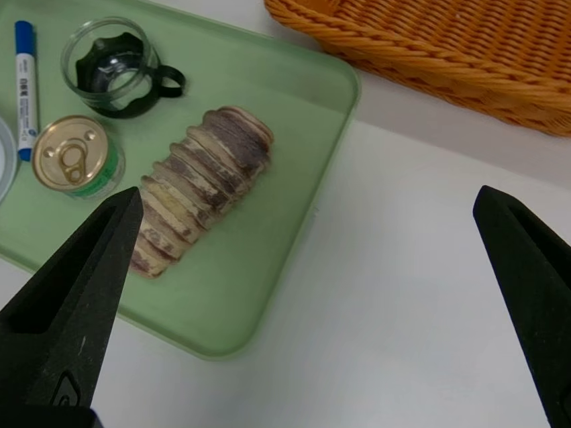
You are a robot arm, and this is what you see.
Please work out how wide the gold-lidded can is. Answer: The gold-lidded can: about 7.3 centimeters.
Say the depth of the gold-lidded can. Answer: The gold-lidded can sits about 34.7 centimeters away.
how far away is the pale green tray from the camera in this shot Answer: Depth: 33.9 centimeters.
